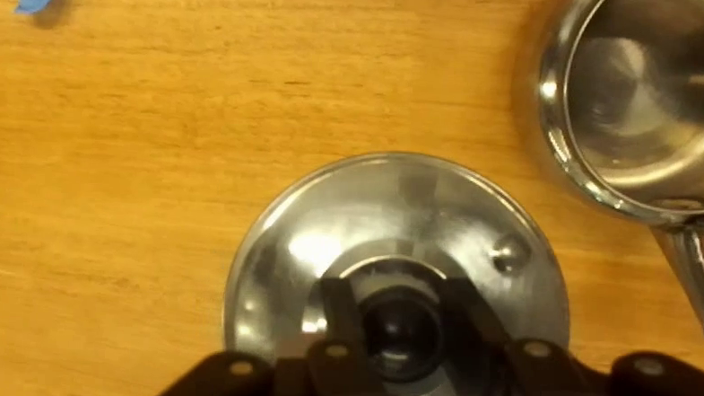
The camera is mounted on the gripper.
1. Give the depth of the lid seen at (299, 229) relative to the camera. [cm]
18.4 centimeters.
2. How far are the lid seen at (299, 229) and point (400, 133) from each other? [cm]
15.9 centimeters.
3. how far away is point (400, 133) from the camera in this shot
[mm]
334 millimeters.
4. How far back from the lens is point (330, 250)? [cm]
18.3 centimeters.
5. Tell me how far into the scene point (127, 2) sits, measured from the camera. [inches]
13.0 inches.
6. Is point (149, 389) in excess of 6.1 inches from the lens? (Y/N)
Y.
